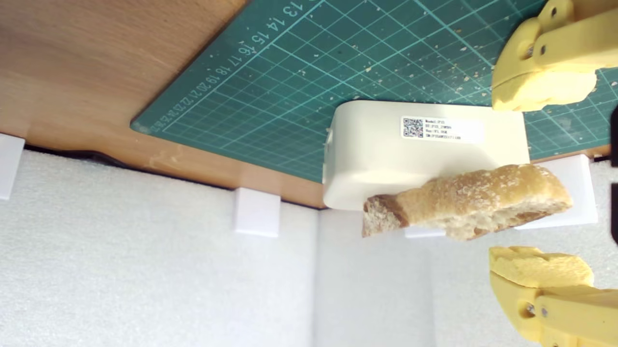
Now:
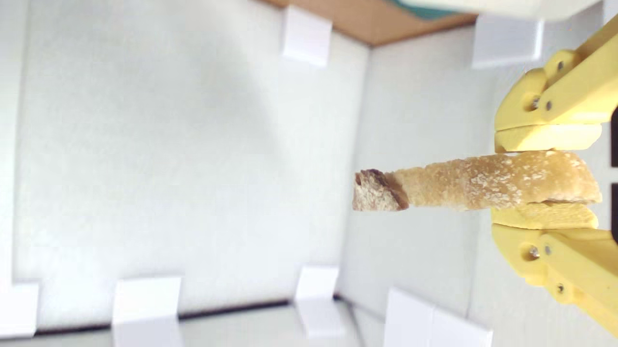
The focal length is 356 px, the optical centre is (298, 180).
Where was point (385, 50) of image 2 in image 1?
[331, 213]
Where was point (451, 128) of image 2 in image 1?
[399, 293]
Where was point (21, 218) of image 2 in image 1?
out of view
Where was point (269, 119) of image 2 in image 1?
[223, 296]
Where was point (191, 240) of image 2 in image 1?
out of view
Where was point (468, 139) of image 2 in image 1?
[416, 305]
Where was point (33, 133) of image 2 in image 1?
out of view
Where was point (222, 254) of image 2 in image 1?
out of view
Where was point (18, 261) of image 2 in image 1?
out of view
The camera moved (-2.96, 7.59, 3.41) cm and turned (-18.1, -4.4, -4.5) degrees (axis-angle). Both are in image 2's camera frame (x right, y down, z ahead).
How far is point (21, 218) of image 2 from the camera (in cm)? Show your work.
In image 1: out of view, so can't triangulate
Estimated depth ~ 35.5 cm
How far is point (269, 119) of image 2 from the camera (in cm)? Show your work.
In image 1: (223, 296)
Lens distortion: small
With the camera's turn undone = (223, 296) rotated by (18.1, 4.4, 4.5) degrees = (250, 174)
Shift in y = 174 - 119 = 55 px
Pixels from centre = 174 - 180 = -6 px
Depth = (focal length * move down - pixels from centre * move ahead) / shift = (356 * 7.59 - (-6) * 3.41) / 55 = (2702.04 - (-20.46)) / 55 = 2722.5 / 55 = 49.5 cm
